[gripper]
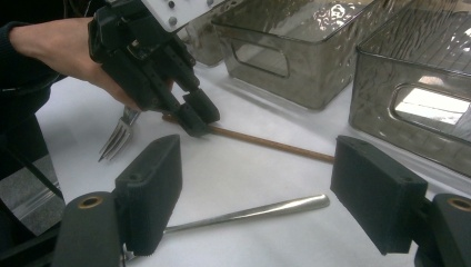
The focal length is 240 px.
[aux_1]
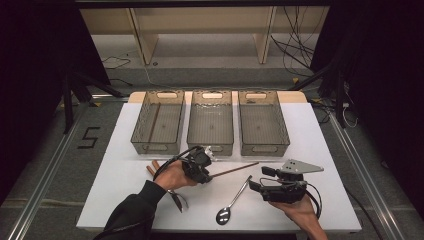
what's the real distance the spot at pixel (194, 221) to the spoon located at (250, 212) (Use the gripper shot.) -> 4.6cm.
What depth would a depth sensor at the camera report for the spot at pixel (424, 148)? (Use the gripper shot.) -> 17.8cm.
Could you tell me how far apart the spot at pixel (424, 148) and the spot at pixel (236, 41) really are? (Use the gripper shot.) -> 20.5cm.
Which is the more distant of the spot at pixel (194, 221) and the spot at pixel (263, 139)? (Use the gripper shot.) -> The spot at pixel (263, 139).
